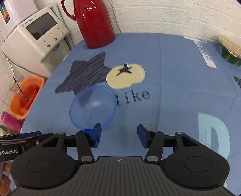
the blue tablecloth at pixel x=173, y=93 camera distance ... 0.24 m.
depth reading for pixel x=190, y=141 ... 0.07 m.
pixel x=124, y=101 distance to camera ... 0.26 m.
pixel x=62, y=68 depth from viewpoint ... 0.40 m.
